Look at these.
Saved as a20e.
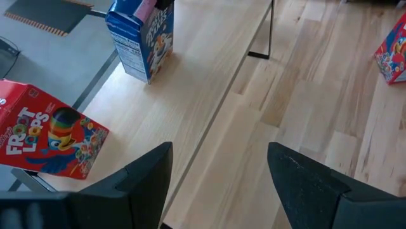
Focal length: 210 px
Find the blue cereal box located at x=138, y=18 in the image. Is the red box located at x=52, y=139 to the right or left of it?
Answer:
Left
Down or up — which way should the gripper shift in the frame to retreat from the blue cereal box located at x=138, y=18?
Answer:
Down
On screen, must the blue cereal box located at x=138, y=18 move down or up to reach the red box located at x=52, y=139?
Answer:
Down
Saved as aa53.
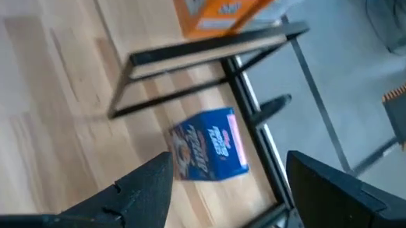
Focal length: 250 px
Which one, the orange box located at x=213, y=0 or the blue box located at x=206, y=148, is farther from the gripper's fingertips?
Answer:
The blue box
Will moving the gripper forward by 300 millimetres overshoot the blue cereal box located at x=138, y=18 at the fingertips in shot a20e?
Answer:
Yes
